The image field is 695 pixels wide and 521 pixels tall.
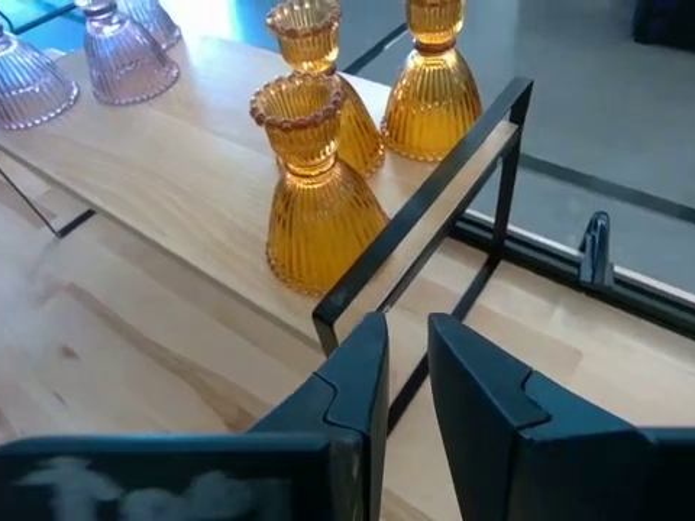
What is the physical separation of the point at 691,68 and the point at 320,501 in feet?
8.51

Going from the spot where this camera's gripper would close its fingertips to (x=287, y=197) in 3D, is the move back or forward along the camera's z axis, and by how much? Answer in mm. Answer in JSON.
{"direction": "forward", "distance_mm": 114}

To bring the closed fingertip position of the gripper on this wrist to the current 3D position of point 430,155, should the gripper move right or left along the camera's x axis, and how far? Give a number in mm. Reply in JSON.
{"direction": "right", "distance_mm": 35}

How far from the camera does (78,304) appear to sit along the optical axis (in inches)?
17.60

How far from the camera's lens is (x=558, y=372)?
1.131ft

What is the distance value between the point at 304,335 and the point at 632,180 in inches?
68.78

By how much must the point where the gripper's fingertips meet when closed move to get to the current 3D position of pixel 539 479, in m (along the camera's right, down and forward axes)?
(0.007, 0.009, -0.053)

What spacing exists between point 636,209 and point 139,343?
161.5 cm

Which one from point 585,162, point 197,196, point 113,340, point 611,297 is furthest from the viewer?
point 585,162

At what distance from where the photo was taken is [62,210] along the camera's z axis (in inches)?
21.08

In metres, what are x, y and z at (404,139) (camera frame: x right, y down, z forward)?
(0.037, -0.077, 0.296)

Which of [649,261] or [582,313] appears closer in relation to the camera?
[582,313]

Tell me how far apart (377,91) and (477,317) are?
0.20 meters

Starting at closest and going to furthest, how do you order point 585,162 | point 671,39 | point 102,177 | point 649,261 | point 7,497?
point 7,497 → point 102,177 → point 649,261 → point 585,162 → point 671,39

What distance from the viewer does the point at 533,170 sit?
1.70m

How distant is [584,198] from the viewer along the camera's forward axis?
1.58 meters

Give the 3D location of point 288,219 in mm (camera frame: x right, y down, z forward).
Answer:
(-27, -20, 226)

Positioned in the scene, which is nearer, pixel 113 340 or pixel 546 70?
pixel 113 340

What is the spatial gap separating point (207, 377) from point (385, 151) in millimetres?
227

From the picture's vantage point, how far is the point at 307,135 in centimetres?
18.7

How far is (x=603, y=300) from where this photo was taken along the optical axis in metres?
0.37

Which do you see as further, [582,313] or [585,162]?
[585,162]

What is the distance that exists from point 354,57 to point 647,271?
5.482 ft

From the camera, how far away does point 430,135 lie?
286 millimetres

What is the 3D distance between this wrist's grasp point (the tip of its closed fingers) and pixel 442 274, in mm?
315

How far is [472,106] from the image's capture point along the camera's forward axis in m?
0.28

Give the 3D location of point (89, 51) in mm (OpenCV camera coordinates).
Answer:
(-197, -160, 367)
